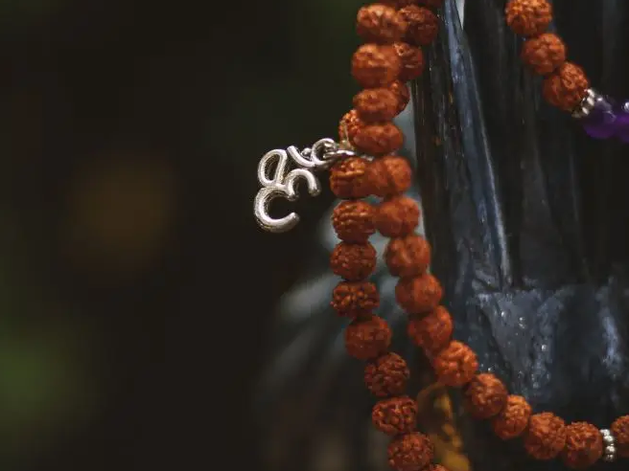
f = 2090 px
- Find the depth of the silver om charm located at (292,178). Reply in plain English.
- Seen from the camera, the silver om charm located at (292,178) lies at a depth of 0.330 m.
